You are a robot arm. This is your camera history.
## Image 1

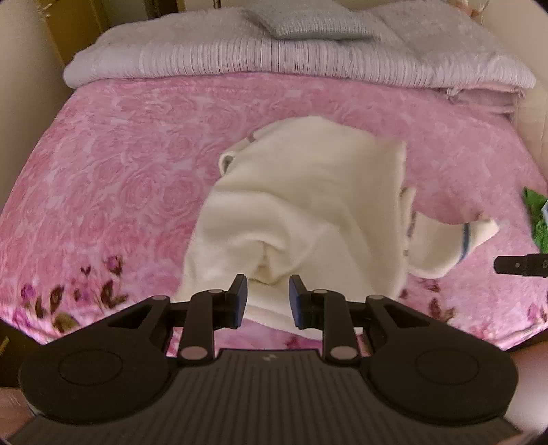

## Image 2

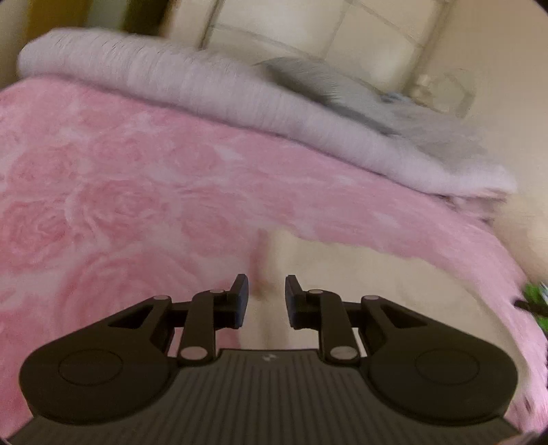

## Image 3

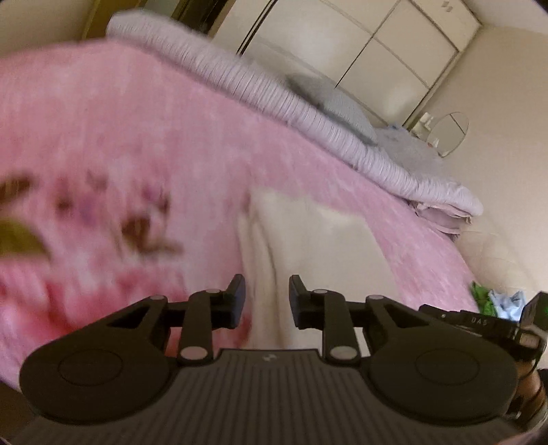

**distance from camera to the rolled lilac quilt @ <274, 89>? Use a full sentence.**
From the look of it, the rolled lilac quilt @ <274, 89> is 80.5 centimeters from the camera.

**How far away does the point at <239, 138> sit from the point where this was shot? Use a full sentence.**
The picture puts the point at <239, 138> at a depth of 57.2 centimeters.

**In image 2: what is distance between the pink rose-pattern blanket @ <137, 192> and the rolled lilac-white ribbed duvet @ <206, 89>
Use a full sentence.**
Taking depth into account, the pink rose-pattern blanket @ <137, 192> and the rolled lilac-white ribbed duvet @ <206, 89> are 33.2 centimeters apart.

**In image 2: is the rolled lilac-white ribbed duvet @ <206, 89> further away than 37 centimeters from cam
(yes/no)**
Yes

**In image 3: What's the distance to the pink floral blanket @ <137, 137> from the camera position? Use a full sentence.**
The picture puts the pink floral blanket @ <137, 137> at a depth of 35.6 centimeters.

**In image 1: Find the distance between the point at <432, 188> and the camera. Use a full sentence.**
The camera sees the point at <432, 188> at a depth of 53.0 centimeters.

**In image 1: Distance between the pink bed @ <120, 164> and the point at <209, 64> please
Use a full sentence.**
The straight-line distance between the pink bed @ <120, 164> and the point at <209, 64> is 40.0 centimeters.

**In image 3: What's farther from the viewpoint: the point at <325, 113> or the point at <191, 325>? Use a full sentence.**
Comparing how far the point at <325, 113> and the point at <191, 325> are from the camera, the farther is the point at <325, 113>.

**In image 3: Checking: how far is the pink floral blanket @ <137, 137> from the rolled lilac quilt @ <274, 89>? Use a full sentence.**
As the crow flies, the pink floral blanket @ <137, 137> to the rolled lilac quilt @ <274, 89> is 60.1 centimeters.

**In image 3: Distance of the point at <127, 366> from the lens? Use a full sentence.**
The estimated depth of the point at <127, 366> from the camera is 5.2 centimeters.

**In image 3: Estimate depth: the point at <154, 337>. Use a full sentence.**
The camera is separated from the point at <154, 337> by 7.1 centimeters.

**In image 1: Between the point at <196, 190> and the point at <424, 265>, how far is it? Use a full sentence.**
The direct distance between the point at <424, 265> and the point at <196, 190> works out to 46.4 centimeters.

